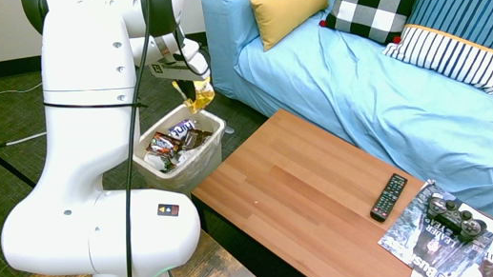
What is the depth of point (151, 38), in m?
0.878
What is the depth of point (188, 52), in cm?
99.4
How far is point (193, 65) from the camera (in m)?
1.008
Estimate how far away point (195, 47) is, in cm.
100.9
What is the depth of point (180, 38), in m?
0.898
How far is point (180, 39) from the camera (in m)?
0.899
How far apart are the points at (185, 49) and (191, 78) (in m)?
0.095
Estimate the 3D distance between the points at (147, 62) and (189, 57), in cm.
12.7
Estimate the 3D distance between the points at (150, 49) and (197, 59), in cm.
16.3
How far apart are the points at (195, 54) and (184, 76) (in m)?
0.094
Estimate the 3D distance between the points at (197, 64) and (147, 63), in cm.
15.2
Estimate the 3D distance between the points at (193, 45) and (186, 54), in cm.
4.0
